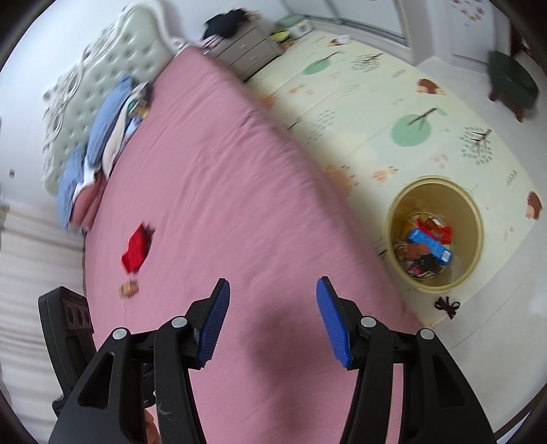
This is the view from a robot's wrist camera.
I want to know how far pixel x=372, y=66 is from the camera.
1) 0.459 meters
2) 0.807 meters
2
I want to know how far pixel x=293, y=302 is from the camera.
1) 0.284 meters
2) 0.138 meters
1
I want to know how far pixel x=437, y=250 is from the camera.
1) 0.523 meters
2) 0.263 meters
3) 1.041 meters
1
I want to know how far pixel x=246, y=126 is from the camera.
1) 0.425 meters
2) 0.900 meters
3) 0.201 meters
1
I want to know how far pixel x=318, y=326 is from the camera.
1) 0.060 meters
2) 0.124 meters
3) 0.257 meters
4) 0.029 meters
3
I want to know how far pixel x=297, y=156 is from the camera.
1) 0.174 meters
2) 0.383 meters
2
